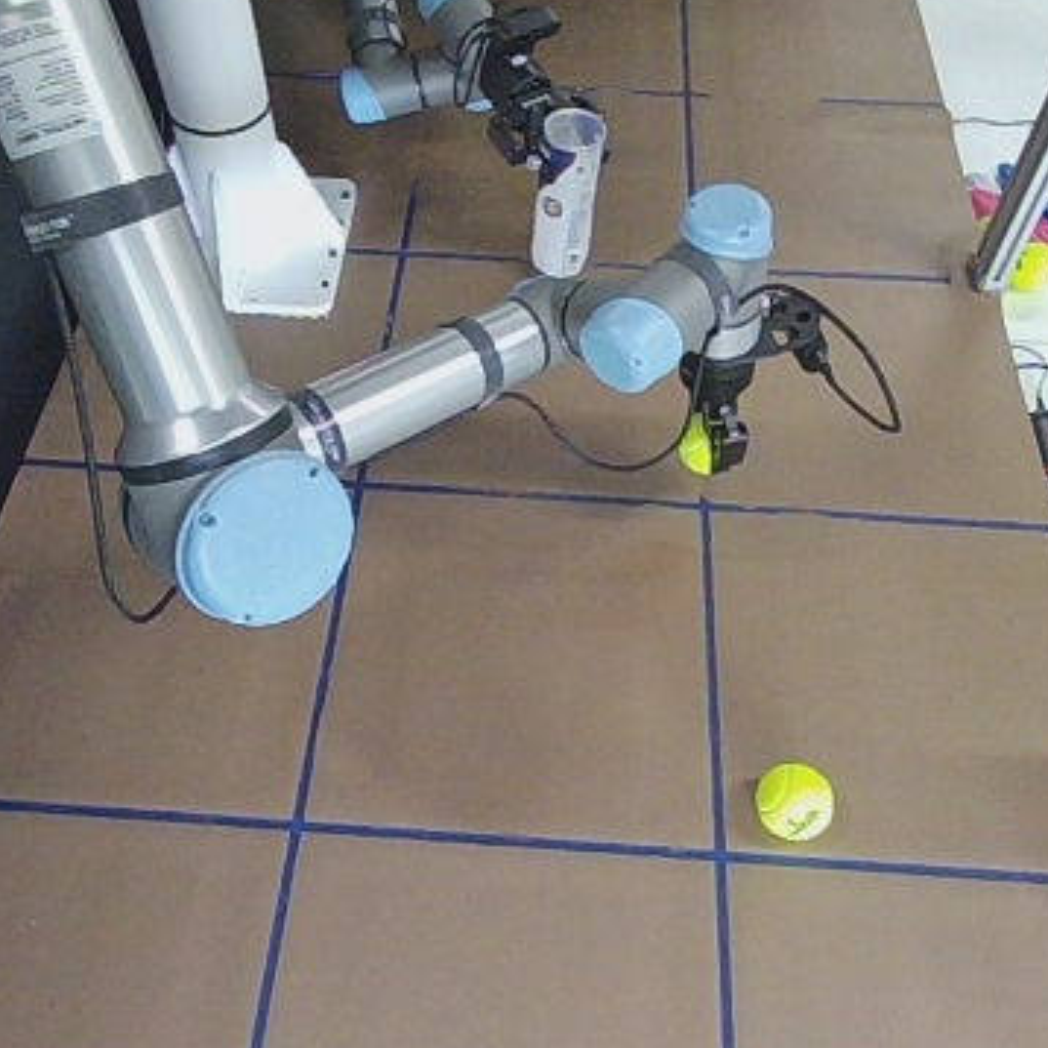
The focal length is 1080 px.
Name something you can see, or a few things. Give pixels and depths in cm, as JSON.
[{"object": "yellow tennis ball on desk", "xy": [1037, 267], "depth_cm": 155.6}, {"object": "yellow tennis ball", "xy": [794, 803], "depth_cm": 97.8}, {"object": "aluminium frame post", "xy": [1040, 168], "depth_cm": 127.4}]
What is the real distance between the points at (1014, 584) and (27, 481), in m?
1.120
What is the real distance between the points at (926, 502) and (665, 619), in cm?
35.2
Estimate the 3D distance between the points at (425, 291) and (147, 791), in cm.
73.9
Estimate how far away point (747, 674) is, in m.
1.118
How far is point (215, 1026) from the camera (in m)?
0.927
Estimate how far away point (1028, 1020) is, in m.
0.930
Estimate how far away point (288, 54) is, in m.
1.763
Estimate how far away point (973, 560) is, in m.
1.200
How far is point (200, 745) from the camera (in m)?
1.070
